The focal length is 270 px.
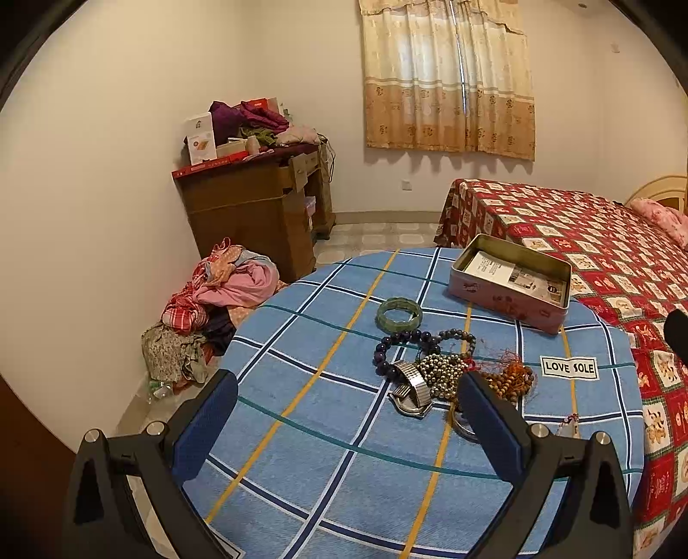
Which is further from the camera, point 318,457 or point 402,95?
point 402,95

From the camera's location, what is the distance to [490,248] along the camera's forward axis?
1.505 feet

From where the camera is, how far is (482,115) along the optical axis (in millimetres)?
1534

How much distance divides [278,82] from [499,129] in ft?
6.133

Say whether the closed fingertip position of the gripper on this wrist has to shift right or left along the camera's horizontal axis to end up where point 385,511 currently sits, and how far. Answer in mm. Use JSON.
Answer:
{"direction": "right", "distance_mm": 32}

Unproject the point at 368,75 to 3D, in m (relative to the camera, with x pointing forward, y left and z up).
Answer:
(1.526, -0.168, 1.724)

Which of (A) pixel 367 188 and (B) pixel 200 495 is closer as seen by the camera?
(B) pixel 200 495

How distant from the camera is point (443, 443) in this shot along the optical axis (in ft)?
0.694

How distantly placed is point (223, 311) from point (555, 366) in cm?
118.3

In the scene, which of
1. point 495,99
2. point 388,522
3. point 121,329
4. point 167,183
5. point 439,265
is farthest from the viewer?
point 495,99

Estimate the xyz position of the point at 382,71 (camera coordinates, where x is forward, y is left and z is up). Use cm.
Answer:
(148.9, -28.1, 175.3)

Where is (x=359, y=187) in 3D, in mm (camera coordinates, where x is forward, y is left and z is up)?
(2171, -109, 950)

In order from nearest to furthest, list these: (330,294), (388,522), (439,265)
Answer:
(388,522), (330,294), (439,265)

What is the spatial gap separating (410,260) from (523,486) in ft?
1.539

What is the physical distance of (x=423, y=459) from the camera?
199 millimetres

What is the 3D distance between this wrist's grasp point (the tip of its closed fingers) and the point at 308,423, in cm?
14.9

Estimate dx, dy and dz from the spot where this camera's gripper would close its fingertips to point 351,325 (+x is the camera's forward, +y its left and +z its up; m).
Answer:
(0.233, -0.006, -0.006)

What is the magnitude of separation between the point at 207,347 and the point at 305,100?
1983 mm

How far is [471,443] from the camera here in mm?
206

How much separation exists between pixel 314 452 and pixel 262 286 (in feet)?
3.309

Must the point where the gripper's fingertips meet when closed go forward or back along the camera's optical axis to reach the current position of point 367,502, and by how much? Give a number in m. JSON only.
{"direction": "forward", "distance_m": 0.039}

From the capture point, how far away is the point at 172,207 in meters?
1.065

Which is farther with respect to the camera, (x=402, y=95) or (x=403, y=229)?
(x=403, y=229)

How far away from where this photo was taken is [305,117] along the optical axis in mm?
1816

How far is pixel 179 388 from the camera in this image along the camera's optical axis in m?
0.936

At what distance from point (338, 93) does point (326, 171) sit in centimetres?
69.9

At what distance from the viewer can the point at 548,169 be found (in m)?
1.701
